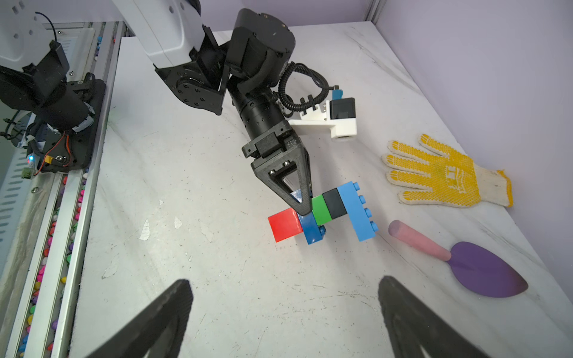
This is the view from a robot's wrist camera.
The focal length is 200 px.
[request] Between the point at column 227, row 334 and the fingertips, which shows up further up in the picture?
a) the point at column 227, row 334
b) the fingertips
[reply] b
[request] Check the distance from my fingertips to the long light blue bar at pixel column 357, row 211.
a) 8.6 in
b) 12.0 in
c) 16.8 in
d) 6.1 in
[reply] d
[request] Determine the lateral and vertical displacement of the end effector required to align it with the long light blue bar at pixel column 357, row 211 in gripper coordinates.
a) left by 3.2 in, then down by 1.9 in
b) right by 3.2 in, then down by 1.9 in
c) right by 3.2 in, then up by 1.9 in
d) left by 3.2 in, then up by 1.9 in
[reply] b
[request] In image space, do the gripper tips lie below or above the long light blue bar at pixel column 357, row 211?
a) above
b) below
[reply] b
